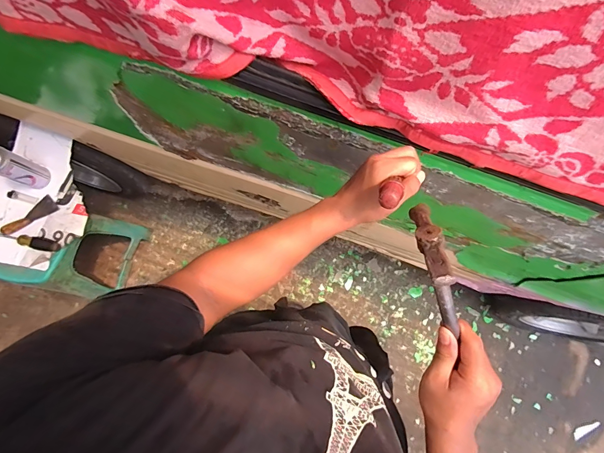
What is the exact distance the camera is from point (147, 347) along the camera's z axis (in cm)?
30.0

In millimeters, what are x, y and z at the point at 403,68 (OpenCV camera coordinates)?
(121, -190, 411)

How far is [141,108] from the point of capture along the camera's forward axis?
0.644 metres

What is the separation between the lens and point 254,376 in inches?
11.20

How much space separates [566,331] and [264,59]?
1.575 meters

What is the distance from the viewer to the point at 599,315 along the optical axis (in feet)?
3.417

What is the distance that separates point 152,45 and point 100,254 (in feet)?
3.760

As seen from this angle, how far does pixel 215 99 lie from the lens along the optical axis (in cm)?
55.5

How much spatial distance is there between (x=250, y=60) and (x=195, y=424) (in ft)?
1.481

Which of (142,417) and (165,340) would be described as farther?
(165,340)

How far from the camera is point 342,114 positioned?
49.4 centimetres

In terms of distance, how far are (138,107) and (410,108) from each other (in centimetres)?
49.8

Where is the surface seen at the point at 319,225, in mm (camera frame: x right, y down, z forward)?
(22, -1, 439)

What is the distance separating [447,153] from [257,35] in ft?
1.053

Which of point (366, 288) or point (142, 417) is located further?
point (366, 288)

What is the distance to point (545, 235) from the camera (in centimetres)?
65.7

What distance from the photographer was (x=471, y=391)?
337mm

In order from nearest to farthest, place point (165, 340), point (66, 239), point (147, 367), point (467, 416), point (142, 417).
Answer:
point (142, 417) < point (147, 367) < point (165, 340) < point (467, 416) < point (66, 239)

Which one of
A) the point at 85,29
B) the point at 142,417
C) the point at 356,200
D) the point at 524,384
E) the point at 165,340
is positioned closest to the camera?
the point at 142,417

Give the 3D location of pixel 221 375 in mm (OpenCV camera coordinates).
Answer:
(-63, 117, 265)

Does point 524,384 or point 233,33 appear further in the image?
point 524,384

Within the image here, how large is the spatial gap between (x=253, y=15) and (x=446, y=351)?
0.466m

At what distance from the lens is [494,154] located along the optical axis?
1.604ft
